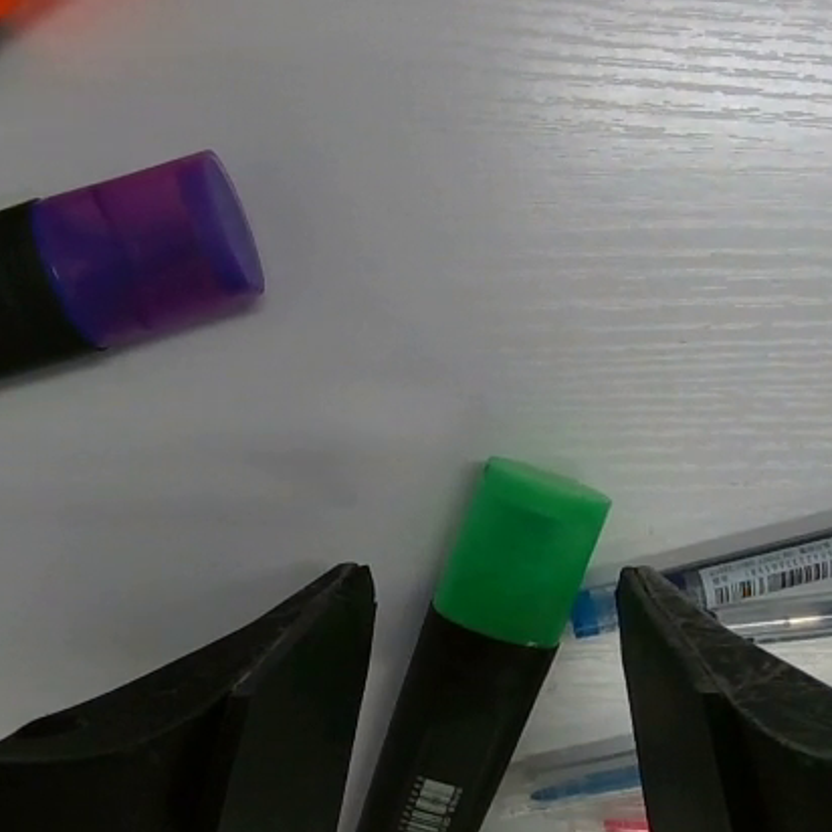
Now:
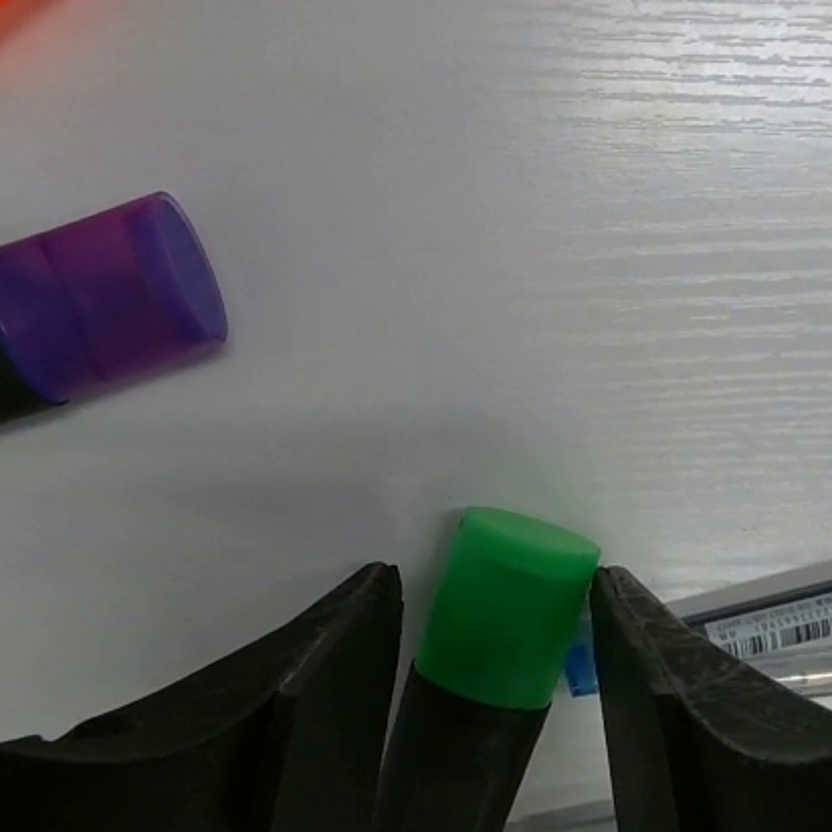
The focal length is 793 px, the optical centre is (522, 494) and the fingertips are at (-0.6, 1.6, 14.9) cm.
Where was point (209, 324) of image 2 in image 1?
[251, 276]
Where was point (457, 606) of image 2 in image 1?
[476, 547]
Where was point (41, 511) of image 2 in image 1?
[72, 457]
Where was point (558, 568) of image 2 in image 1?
[572, 513]
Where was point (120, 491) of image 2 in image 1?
[151, 439]
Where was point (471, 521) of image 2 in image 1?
[493, 468]
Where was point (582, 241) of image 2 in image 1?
[593, 214]
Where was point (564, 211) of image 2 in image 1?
[579, 185]
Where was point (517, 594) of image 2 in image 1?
[534, 536]
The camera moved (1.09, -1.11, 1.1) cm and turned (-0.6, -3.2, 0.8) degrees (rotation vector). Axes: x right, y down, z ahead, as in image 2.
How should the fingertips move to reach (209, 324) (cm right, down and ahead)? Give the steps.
Match in image 1: (251, 276)
Lens distortion: small
Without the rotation = (251, 276) rotated by (0.6, 3.2, -0.8) degrees = (296, 274)
Shift in x = 296 - 209 = 87 px
Pixels from centre = 296 - 522 = -226 px
Depth = (focal length · move right - pixels from centre · move ahead) / shift = (793 · 1.09 - (-226) · 1.1) / 87 = (864.37 - (-248.6)) / 87 = 1112.97 / 87 = 12.8 cm
Right of the camera = (x - centre x) · depth / focal length = (209 - 522) · 12.8 / 793 = -5.1 cm
Down from the camera = (y - centre y) · depth / focal length = (324 - 494) · 12.8 / 793 = -2.7 cm
Offset = (right, down, depth) - fingertips = (-5.1, -2.7, 12.8) - (-0.6, 1.6, 14.9) = (-4.5, -4.3, -2.1) cm
Between the fingers? no
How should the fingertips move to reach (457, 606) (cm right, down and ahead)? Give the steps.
Match in image 1: (476, 547)
Lens distortion: small
Without the rotation = (476, 547) rotated by (0.6, 3.2, -0.8) degrees = (521, 539)
Shift in y = 539 - 606 = -67 px
Pixels from centre = 539 - 494 = 45 px
Depth = (focal length · move down - pixels from centre · move ahead) / shift = (793 · (-1.11) - 45 · 1.1) / (-67) = (-880.23 - 49.5) / (-67) = -929.73 / (-67) = 13.9 cm
Right of the camera = (x - centre x) · depth / focal length = (457 - 522) · 13.9 / 793 = -1.1 cm
Down from the camera = (y - centre y) · depth / focal length = (606 - 494) · 13.9 / 793 = 2.0 cm
Offset = (right, down, depth) - fingertips = (-1.1, 2.0, 13.9) - (-0.6, 1.6, 14.9) = (-0.5, 0.4, -1.0) cm
Between the fingers? yes
